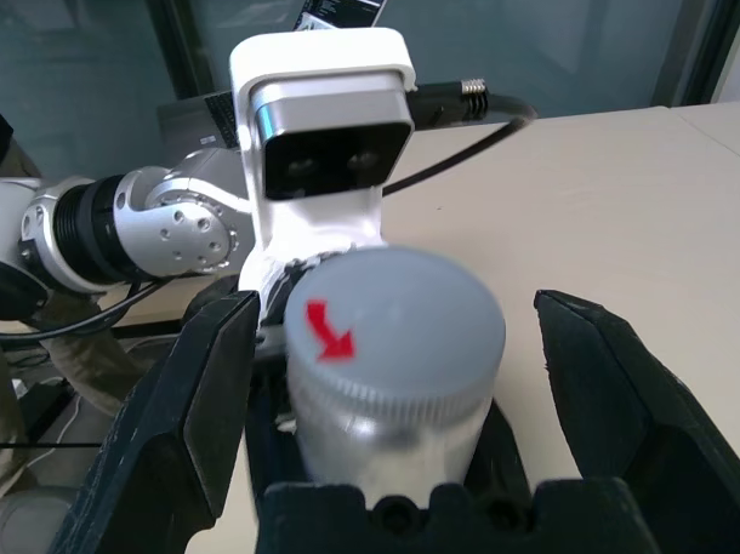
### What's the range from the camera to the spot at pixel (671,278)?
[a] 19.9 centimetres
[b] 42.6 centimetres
[b] 42.6 centimetres

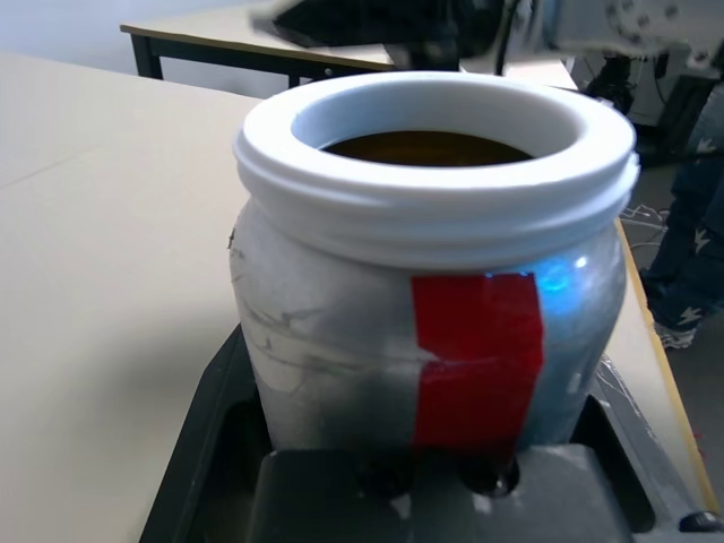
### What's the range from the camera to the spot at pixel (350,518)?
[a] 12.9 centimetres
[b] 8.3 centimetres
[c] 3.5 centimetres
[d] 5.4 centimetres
[d] 5.4 centimetres

